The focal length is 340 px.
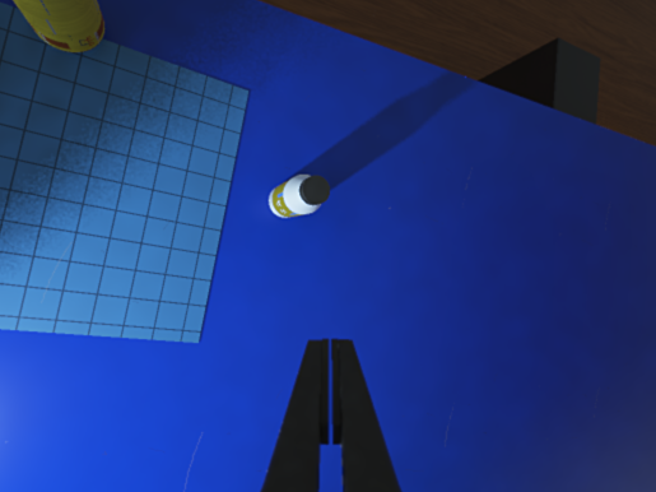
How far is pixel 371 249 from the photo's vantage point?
1.675ft

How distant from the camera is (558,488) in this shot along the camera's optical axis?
0.689 metres

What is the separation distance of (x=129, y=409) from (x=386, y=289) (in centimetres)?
36.1

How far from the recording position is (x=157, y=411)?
1.319ft

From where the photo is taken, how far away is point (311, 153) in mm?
470

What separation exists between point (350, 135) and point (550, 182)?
0.437 metres

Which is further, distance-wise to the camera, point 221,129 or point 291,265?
point 291,265

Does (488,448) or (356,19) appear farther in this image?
(356,19)

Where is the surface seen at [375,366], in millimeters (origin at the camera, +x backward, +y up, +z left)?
(-517, -180, -70)

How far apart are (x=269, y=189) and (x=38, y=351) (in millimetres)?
304

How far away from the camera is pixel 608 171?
2.419ft

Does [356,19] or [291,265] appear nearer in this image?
[291,265]

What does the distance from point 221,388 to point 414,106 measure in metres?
0.492

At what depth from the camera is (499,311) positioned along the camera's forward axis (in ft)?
2.026

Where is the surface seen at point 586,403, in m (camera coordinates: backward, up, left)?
(-0.720, -0.326, -0.536)

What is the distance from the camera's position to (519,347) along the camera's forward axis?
2.094ft

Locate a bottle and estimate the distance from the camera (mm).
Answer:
(299, 195), 355 mm

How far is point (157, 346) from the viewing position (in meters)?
0.400
